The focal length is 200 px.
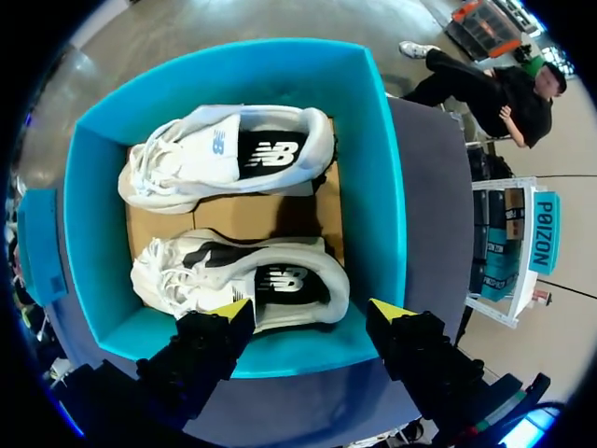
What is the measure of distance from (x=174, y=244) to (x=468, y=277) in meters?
0.56

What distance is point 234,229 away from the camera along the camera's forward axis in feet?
0.82

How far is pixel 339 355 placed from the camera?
152 mm

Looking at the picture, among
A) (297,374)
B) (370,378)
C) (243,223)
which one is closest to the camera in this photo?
(297,374)

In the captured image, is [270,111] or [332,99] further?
[332,99]

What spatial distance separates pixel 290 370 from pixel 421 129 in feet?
1.35

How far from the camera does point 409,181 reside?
0.966 ft

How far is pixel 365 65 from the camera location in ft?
0.42

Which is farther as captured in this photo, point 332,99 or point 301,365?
point 332,99

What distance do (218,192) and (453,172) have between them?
407mm

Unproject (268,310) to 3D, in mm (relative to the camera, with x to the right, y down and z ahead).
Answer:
(-46, 86, 193)

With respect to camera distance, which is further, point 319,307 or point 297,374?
point 319,307

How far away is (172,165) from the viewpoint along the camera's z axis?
15.3 centimetres

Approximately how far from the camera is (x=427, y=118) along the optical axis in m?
0.29

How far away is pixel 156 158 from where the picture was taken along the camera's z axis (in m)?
0.15

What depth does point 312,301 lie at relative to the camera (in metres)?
0.21

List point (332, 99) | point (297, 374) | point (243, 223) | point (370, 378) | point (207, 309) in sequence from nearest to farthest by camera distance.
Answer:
point (297, 374) → point (207, 309) → point (332, 99) → point (243, 223) → point (370, 378)

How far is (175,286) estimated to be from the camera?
6.33 inches

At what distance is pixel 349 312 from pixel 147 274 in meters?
0.25

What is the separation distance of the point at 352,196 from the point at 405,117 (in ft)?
0.69

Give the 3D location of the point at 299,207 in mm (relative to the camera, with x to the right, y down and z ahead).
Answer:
(-15, -29, 261)

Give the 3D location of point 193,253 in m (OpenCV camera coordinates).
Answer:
(-0.131, 0.027, 0.190)

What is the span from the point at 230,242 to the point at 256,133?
0.14m
